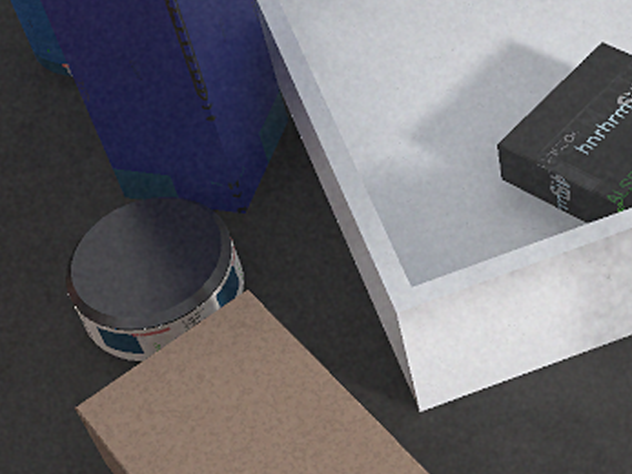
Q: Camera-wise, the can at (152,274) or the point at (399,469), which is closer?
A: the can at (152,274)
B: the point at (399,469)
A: B
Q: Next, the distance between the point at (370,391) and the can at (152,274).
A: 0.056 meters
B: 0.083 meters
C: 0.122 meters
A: C
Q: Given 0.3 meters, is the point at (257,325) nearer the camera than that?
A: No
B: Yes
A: A
